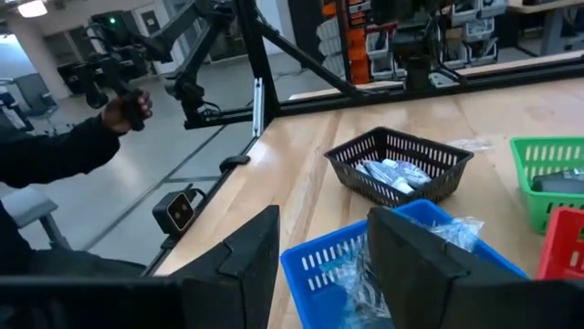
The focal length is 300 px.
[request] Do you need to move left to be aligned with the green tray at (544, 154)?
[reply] no
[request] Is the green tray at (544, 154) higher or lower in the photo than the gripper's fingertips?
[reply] higher
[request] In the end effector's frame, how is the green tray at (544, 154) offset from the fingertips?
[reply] right 268 mm; down 47 mm; forward 214 mm
